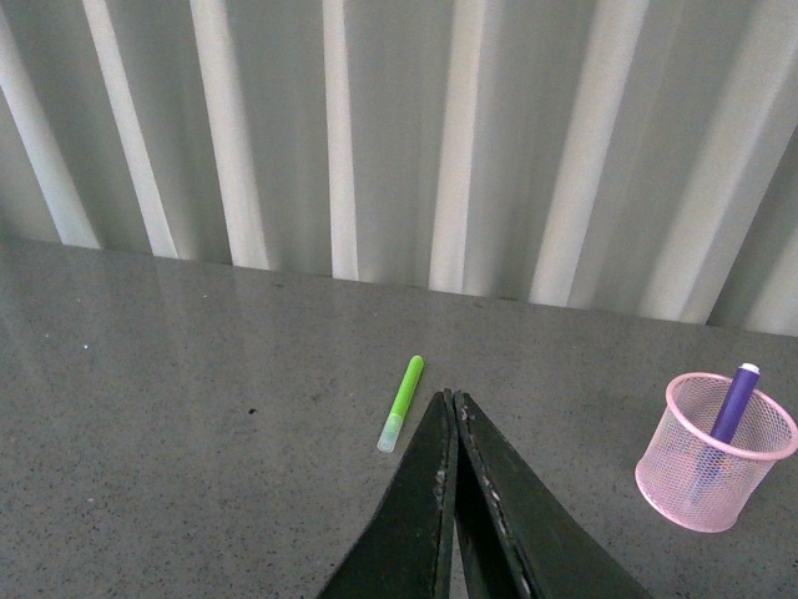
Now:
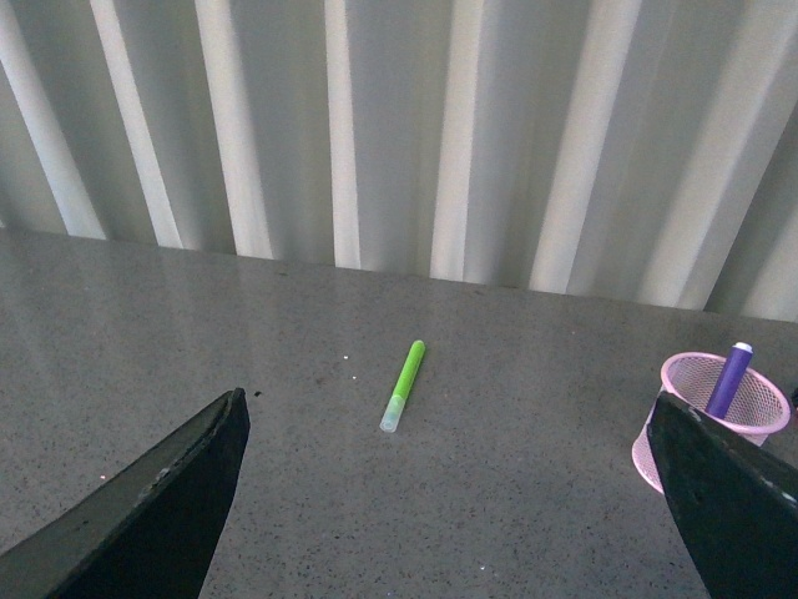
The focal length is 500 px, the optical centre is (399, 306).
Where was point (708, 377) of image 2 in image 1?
[714, 398]
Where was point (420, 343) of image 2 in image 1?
[419, 358]
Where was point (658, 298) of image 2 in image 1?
[661, 312]
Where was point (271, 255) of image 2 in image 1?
[267, 265]
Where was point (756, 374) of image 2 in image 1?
[763, 396]
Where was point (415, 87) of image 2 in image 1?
[415, 97]
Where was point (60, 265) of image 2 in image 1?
[52, 274]
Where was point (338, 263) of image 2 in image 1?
[336, 274]
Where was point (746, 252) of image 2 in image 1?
[749, 265]
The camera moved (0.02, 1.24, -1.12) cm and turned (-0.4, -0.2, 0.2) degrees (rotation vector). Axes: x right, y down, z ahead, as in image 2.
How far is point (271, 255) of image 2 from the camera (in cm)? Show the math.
In image 1: (267, 265)
Lens distortion: small
Without the rotation = (267, 265) rotated by (0.4, 0.2, -0.2) degrees = (269, 262)
Shift in y = 262 - 255 = 7 px, too small to triangulate
Depth ~ 75.5 cm
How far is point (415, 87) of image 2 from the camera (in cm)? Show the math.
In image 1: (415, 97)
Lens distortion: small
Without the rotation = (415, 97) rotated by (0.4, 0.2, -0.2) degrees = (416, 93)
Shift in y = 93 - 87 = 6 px, too small to triangulate
Depth ~ 61.3 cm
